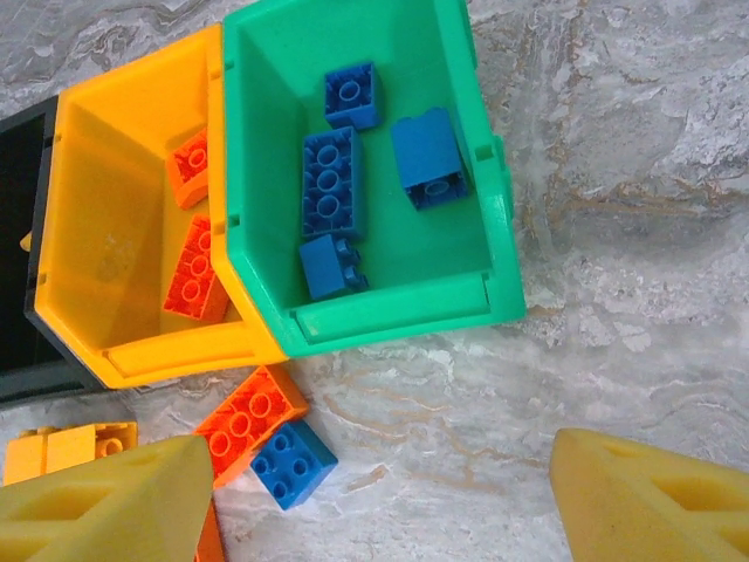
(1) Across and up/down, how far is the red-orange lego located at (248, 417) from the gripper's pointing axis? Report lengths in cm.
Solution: 7.0 cm left; 10.0 cm down
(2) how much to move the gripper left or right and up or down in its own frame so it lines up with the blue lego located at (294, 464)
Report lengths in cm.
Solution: 4.2 cm left; 11.0 cm down
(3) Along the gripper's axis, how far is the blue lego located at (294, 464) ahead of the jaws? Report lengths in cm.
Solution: 10.0 cm
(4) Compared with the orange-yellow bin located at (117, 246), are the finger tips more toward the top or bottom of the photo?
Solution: bottom
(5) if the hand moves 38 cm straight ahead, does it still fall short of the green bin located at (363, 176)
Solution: no
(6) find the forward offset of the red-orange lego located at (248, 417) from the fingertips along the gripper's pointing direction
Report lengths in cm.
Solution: 12.3 cm
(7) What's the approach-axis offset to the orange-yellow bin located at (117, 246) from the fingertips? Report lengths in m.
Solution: 0.198 m
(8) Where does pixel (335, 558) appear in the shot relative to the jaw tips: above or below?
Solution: below
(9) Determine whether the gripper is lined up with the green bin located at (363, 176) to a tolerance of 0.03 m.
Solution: yes
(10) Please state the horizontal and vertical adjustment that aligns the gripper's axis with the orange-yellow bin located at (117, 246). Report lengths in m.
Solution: 0.162 m left; 0.029 m down
